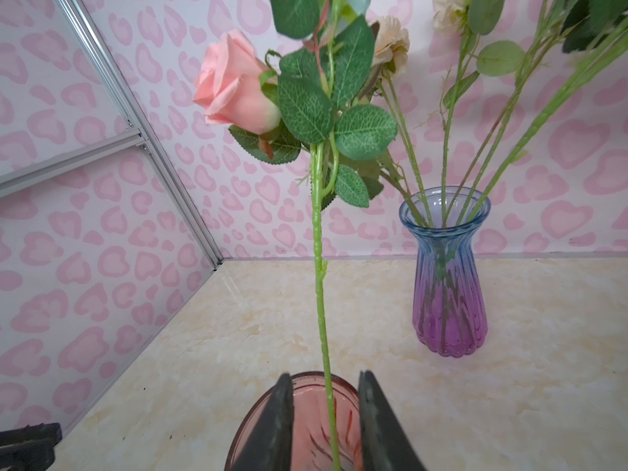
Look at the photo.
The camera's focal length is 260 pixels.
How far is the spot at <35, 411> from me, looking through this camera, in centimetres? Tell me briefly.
The range from the camera to the spot at <35, 411> is 53.3 centimetres.
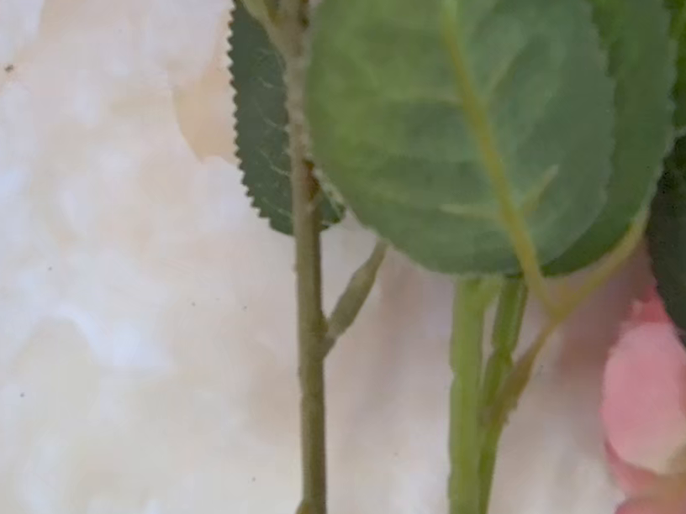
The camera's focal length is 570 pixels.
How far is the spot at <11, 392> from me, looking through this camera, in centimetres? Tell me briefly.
The range from the camera to the spot at <11, 392> is 15.2 centimetres.
